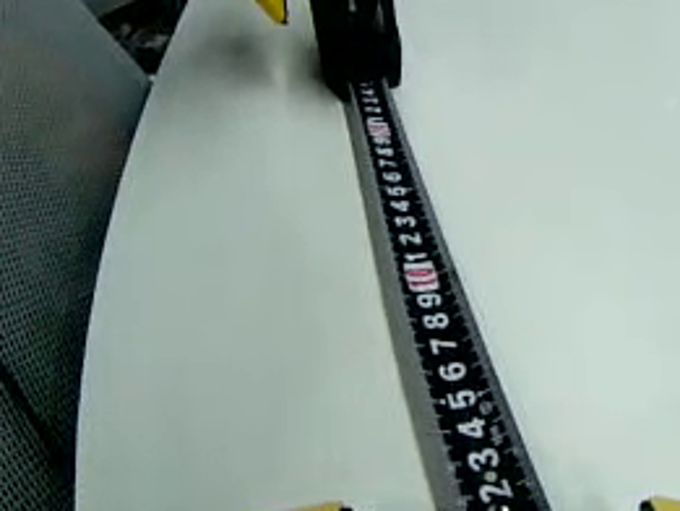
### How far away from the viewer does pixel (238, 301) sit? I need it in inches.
8.5 in.

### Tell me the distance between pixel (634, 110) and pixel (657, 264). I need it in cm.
Close to 10.7 cm.

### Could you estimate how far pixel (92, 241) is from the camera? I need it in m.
Pixel (92, 241) sits about 0.296 m away.

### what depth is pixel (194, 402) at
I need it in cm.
18.9 cm.

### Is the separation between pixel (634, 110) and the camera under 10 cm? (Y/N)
N.

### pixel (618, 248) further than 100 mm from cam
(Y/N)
Y.

